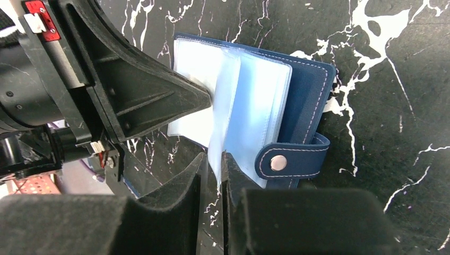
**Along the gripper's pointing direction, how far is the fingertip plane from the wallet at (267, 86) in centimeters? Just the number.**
2.7

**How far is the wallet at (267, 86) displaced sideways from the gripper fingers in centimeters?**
right by 3.4

